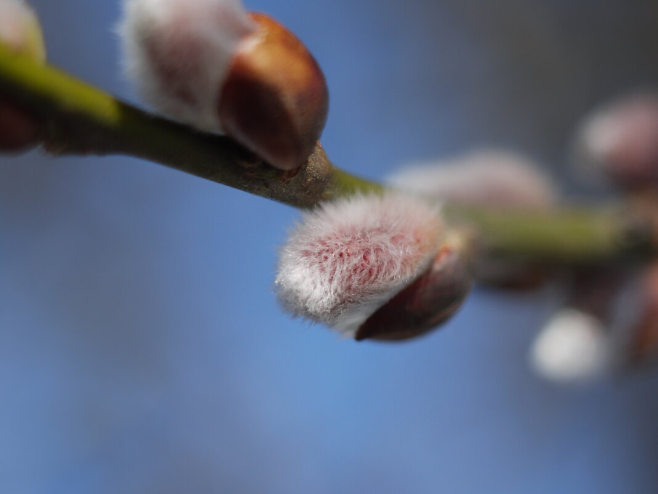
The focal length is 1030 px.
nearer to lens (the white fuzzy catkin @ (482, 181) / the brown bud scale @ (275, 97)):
the brown bud scale
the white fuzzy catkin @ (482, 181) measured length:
1.2 cm
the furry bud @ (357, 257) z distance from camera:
5.0 cm
